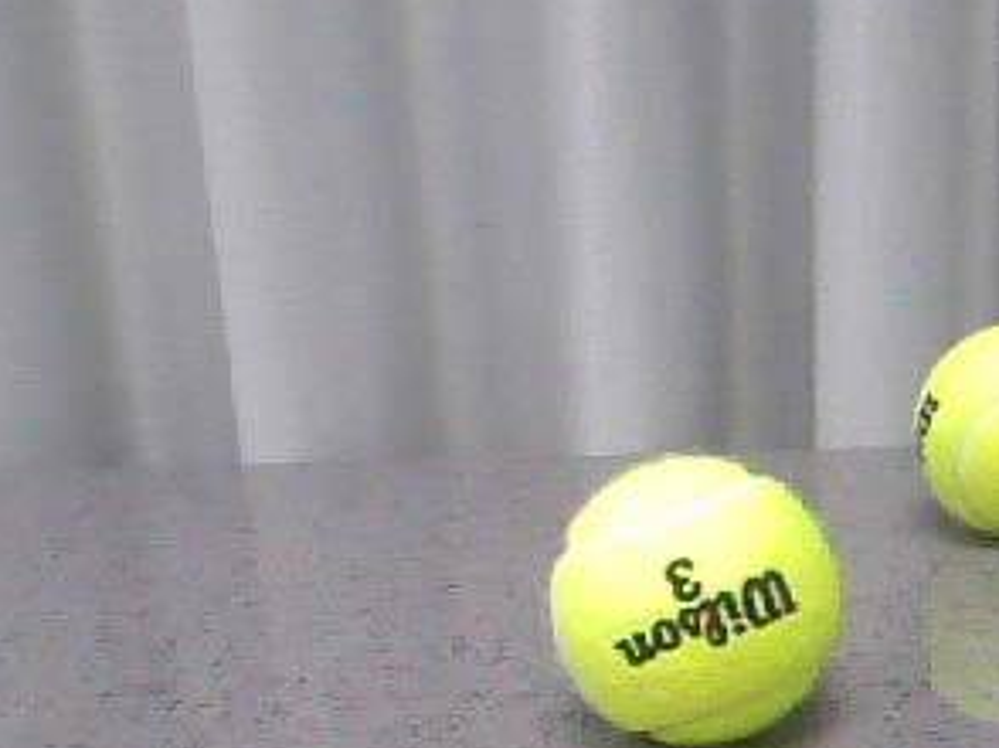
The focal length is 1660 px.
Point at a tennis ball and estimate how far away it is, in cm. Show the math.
Location: (698, 596)
Edge pixels: (696, 457), (696, 746)
Span in pixels = 746 - 457 = 289 px
True span ≈ 6.7 cm
Distance = focal length * true span / span in pixels = 1660 * 6.7 / 289 = 38.5 cm
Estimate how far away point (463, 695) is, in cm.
43.3
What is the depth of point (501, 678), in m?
0.443
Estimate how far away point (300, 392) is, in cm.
66.3
